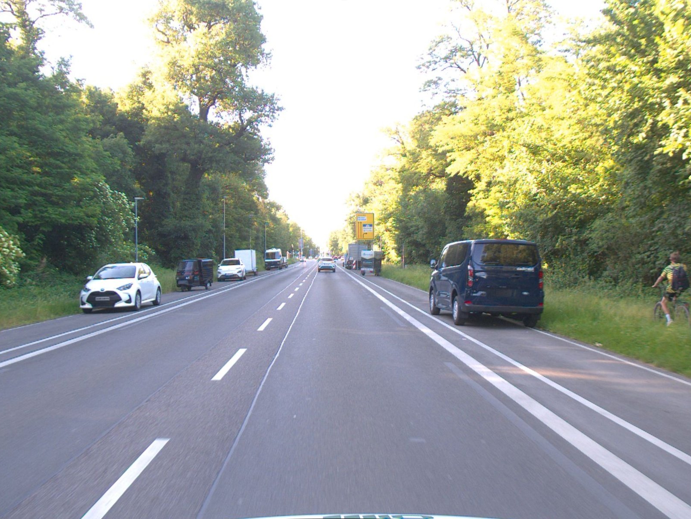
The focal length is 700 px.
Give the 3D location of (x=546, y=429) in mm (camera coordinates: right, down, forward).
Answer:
(1848, 1485, 6437)

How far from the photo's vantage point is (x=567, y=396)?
26.6ft

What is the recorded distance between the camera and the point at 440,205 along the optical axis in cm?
5593

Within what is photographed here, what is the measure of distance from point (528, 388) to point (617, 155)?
45.9 feet

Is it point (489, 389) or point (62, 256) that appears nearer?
point (489, 389)

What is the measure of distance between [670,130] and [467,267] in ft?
22.5

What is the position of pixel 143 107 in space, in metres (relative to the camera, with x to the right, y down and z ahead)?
(-18.61, -13.33, 64.03)

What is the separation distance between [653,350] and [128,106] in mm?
58957

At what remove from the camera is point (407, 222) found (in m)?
74.4

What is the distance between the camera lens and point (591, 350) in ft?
40.7

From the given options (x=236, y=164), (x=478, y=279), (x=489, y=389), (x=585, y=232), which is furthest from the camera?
(x=236, y=164)

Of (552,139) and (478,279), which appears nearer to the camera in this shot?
(478,279)

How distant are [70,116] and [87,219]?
659cm

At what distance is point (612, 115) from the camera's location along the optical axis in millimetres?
18243

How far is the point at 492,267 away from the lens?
15.9m

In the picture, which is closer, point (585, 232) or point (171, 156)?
point (585, 232)

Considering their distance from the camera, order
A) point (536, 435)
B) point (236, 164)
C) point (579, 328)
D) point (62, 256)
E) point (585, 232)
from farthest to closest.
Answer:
point (236, 164), point (62, 256), point (585, 232), point (579, 328), point (536, 435)

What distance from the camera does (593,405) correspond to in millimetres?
7580

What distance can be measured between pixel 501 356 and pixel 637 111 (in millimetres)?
10465

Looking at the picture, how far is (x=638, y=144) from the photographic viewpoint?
20488 mm

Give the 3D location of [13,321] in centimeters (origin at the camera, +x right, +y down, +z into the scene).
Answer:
(-863, 154, 1805)

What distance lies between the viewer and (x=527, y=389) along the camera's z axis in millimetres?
8546

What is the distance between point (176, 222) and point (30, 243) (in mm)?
27351
